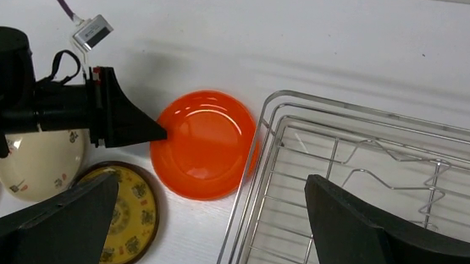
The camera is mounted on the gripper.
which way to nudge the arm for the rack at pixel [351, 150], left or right Right.
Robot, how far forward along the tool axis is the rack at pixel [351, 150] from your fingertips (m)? 0.18 m.
